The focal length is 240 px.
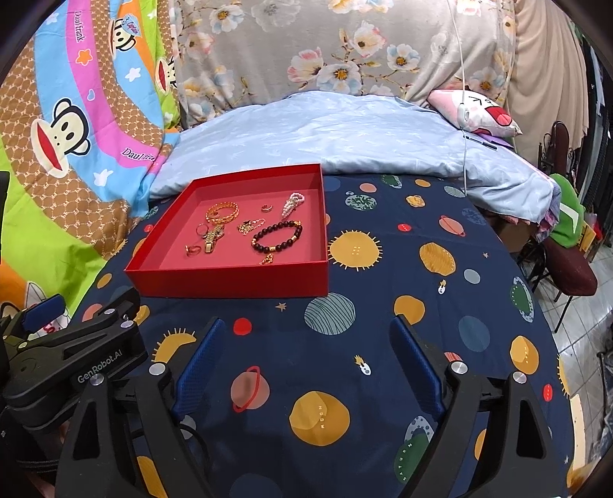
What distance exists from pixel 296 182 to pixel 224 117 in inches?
31.18

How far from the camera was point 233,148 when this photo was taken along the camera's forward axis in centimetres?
54.5

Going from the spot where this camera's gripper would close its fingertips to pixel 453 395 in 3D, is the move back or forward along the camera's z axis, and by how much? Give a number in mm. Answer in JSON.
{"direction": "back", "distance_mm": 75}

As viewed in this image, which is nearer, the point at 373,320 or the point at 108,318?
the point at 108,318

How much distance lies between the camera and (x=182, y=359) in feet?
0.232

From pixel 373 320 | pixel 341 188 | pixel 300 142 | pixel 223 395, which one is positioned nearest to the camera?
pixel 223 395

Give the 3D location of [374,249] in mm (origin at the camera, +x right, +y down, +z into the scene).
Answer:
(82, -11, 287)

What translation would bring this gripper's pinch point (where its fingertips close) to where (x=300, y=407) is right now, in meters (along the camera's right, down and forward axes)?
(-0.007, 0.083, 0.033)

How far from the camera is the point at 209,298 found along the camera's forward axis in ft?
0.812

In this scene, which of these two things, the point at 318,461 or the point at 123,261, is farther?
the point at 123,261

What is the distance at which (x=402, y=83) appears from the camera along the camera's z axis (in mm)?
876

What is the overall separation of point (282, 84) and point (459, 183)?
3.148 ft

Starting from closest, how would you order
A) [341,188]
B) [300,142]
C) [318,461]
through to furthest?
[318,461] < [341,188] < [300,142]

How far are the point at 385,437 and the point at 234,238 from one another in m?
0.300

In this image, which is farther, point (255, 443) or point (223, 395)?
point (223, 395)

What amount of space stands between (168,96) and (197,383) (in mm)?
1123

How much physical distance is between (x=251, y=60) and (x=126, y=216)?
37.39 inches

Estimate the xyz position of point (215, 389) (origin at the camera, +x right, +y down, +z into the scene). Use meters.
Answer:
(-0.081, 0.116, 0.174)

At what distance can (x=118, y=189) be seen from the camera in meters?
0.386

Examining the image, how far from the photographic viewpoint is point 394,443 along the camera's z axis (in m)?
0.130

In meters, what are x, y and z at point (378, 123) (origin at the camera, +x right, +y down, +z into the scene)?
(0.241, -0.457, 0.689)

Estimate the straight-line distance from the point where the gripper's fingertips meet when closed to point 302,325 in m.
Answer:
0.096

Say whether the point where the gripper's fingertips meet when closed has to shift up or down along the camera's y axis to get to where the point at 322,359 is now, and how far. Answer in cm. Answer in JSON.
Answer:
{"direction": "down", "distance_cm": 5.2}

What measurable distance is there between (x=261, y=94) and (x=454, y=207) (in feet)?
3.494

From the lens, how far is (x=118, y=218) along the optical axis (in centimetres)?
37.1

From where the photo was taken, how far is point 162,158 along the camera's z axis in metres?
0.541

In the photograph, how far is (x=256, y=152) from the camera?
50.0 cm
